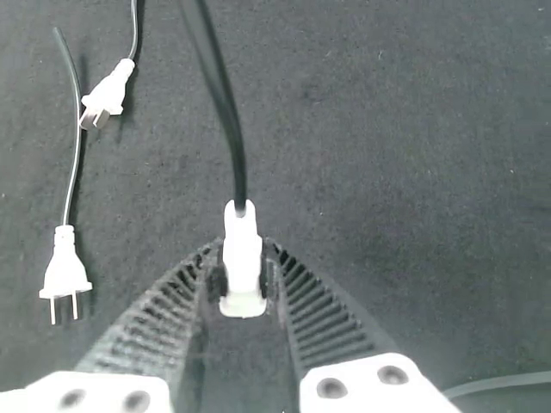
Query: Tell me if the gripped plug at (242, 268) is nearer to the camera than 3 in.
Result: no
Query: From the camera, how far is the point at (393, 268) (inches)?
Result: around 8.0 in
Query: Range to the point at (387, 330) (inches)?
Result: around 7.6 in
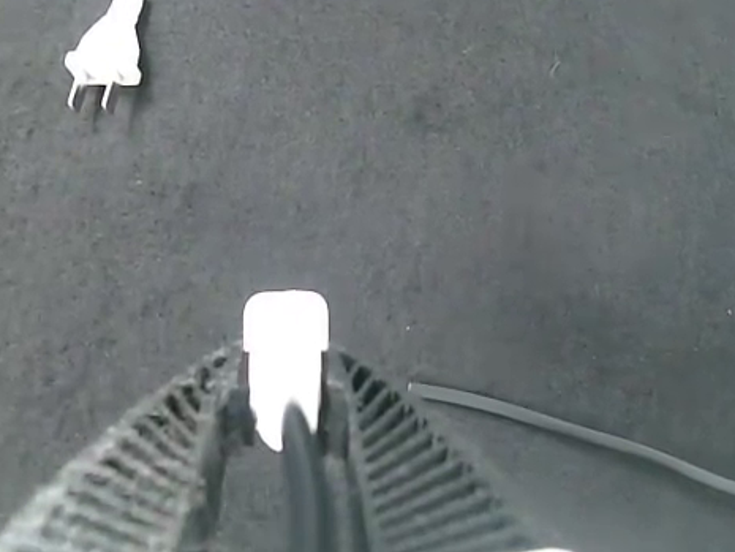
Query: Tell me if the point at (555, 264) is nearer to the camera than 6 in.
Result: no
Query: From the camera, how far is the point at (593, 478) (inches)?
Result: around 9.0 in
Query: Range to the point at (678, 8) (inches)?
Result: around 9.9 in
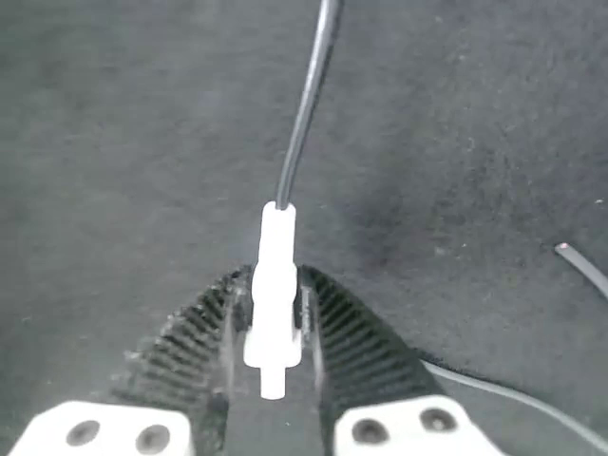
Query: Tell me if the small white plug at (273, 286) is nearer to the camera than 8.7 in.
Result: yes
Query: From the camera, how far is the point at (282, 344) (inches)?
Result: around 4.8 in
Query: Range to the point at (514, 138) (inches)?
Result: around 5.3 in
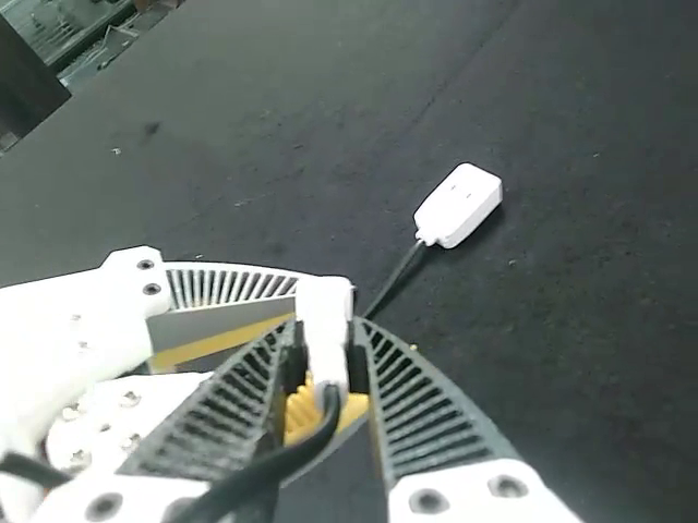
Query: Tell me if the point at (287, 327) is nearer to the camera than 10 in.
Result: yes
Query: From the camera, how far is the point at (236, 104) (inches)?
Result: around 15.7 in
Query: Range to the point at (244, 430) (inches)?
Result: around 3.6 in
